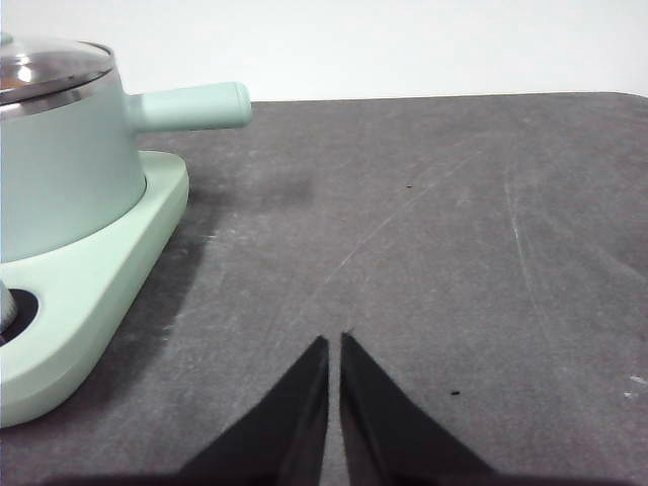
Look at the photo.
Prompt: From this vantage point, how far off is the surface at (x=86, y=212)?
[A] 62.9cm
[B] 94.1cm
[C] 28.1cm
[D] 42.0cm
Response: [C] 28.1cm

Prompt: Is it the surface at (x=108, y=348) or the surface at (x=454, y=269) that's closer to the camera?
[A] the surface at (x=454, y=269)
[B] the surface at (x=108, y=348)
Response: [B] the surface at (x=108, y=348)

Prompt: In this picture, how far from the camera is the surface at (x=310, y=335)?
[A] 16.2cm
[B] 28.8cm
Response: [B] 28.8cm

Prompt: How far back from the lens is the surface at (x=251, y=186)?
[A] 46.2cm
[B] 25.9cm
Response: [A] 46.2cm

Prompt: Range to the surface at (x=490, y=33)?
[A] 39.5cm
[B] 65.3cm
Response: [B] 65.3cm

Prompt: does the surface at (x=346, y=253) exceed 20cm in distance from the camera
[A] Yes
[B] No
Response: [A] Yes

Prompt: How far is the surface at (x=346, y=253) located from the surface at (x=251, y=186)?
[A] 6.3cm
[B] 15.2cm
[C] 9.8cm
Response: [B] 15.2cm

